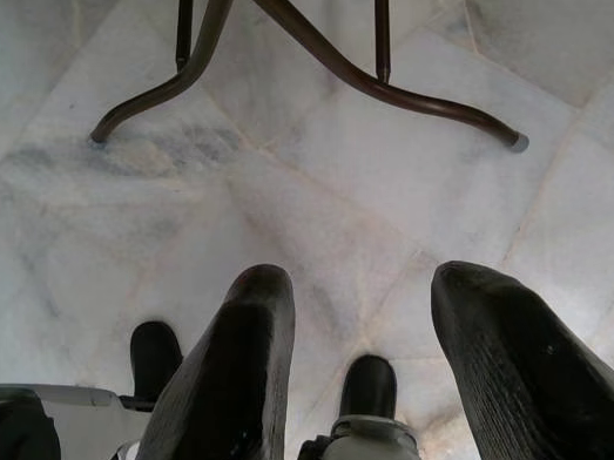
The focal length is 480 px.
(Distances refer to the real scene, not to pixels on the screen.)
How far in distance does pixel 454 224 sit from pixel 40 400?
0.529 metres

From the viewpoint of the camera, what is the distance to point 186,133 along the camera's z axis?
2.432ft

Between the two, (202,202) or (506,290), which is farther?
(202,202)

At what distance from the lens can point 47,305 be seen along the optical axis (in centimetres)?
71.4

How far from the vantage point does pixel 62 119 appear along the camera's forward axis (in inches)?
30.70

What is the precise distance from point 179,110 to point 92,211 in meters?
0.206

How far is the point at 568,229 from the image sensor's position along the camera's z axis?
2.118ft

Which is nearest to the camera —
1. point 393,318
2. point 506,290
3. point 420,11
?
point 506,290

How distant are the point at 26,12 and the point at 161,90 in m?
0.448

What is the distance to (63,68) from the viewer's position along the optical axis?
804 mm

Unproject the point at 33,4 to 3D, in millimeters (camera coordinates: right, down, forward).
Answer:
(-483, -398, 856)

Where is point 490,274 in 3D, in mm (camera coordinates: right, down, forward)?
(33, 8, 86)

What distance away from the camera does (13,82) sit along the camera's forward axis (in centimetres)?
81.6

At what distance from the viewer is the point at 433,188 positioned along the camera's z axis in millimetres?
677

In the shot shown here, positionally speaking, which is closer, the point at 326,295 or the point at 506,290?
the point at 506,290

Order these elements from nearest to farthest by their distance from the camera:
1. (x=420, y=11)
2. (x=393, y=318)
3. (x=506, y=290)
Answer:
1. (x=506, y=290)
2. (x=393, y=318)
3. (x=420, y=11)

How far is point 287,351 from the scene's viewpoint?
0.085m

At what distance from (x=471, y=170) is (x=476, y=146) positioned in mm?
38

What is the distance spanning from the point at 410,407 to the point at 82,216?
1.837ft

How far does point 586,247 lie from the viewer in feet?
2.094

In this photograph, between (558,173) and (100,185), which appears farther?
(100,185)

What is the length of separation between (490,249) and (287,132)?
340 mm

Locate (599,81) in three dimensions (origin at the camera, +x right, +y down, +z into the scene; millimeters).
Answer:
(423, -214, 684)
